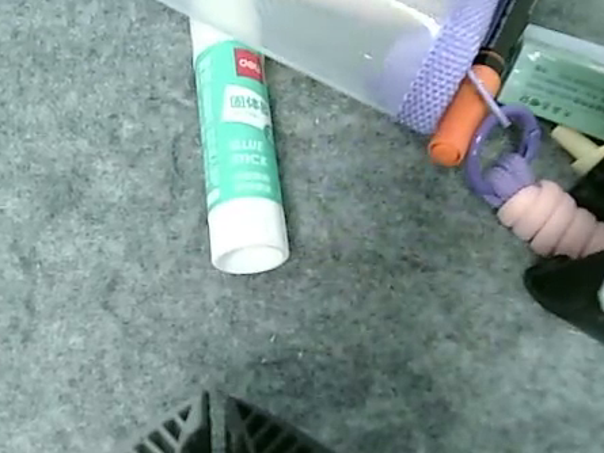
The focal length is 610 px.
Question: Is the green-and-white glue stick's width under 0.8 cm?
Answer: No.

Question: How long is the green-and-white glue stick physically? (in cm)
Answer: 6.4

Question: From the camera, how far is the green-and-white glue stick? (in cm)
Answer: 15.3

